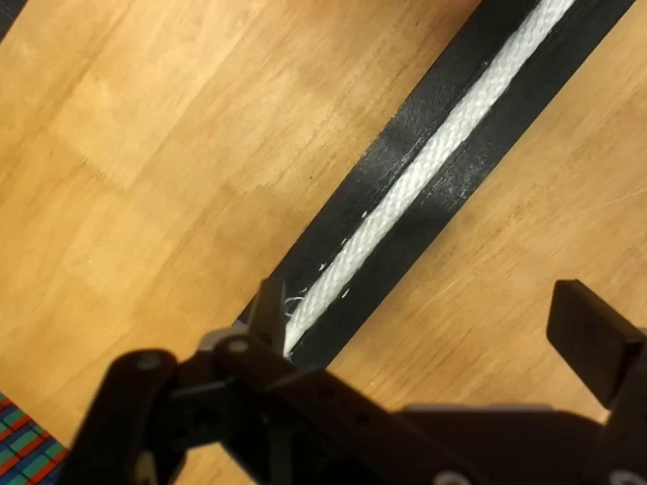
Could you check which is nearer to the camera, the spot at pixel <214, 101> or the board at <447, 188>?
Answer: board at <447, 188>
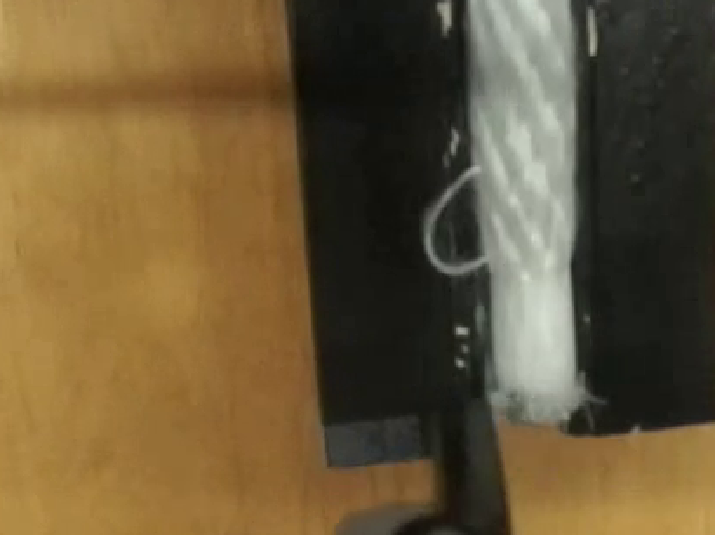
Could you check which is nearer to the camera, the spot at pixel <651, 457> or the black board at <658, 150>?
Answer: black board at <658, 150>
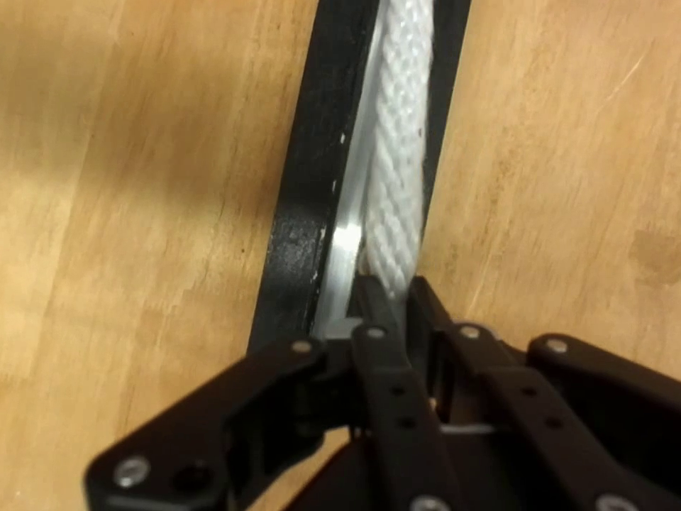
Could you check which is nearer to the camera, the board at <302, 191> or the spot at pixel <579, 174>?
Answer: board at <302, 191>
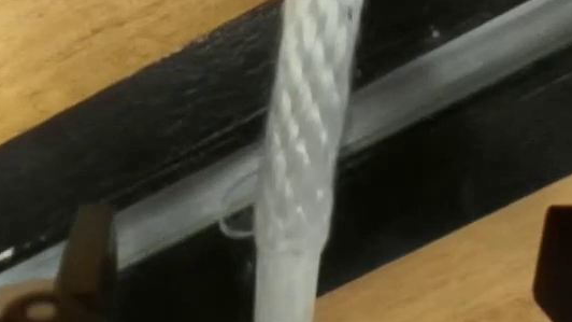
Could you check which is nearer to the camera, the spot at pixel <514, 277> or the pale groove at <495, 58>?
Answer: pale groove at <495, 58>
